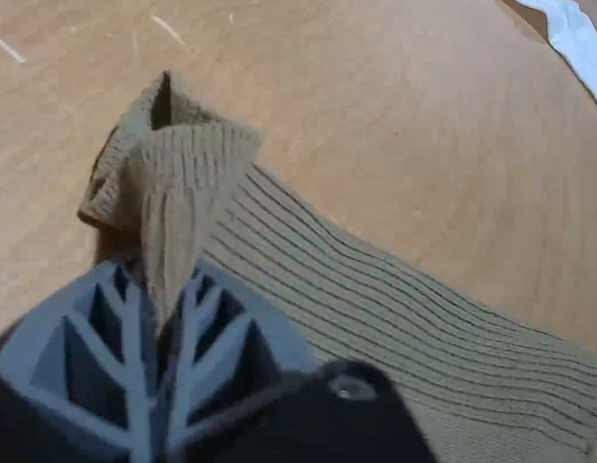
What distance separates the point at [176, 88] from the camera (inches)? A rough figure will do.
Close to 6 in.
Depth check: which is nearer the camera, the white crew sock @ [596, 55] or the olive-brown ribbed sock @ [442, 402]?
That would be the olive-brown ribbed sock.
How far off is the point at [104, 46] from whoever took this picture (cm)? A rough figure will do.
Looks like 14 cm.
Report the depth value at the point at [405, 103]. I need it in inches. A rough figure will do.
Maybe 9 in.
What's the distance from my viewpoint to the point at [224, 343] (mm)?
It's about 94 mm away.
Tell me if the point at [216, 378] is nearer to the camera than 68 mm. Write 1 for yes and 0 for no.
0
